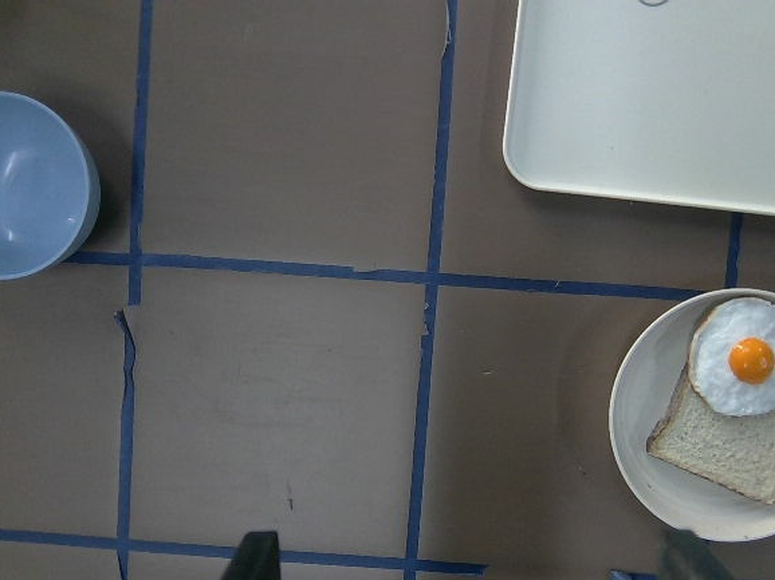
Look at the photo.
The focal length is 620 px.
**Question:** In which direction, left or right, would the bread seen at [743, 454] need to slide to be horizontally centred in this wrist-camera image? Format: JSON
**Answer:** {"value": "left"}

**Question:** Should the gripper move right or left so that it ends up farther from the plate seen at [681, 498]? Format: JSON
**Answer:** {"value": "left"}

